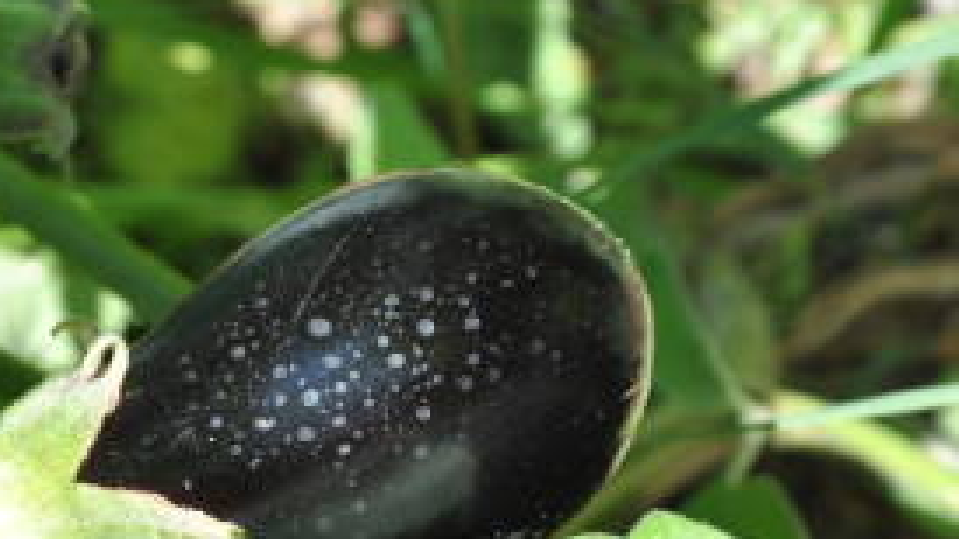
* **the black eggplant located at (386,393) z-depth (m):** 0.547
